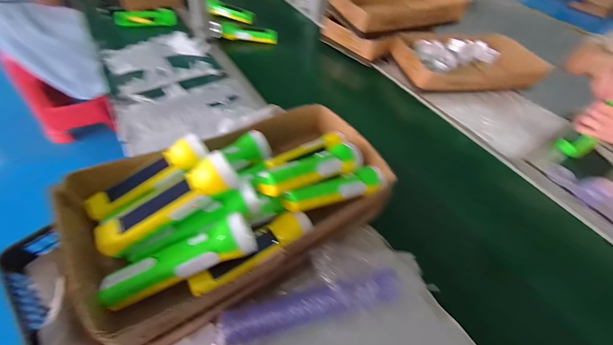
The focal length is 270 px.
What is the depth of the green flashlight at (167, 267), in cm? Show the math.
Edge pixels: (100, 303), (251, 228)
True span ≈ 19.0 cm
Apparent span = √((251 - 100)² + (303 - 228)²) = 169 px
Distance = focal length × true span / apparent span = 270 × 19.0 / 169 = 30.4 cm
